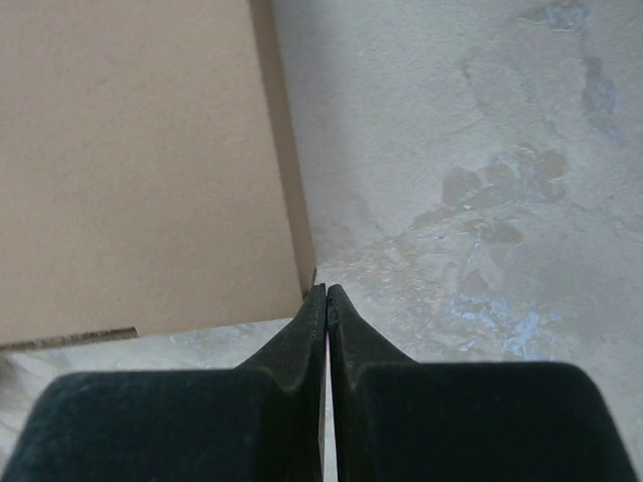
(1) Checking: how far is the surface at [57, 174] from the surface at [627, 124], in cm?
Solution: 23.3 cm
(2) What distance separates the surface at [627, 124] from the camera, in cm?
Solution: 17.6 cm
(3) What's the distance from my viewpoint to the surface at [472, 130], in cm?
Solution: 17.9 cm
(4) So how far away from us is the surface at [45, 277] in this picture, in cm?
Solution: 13.9 cm
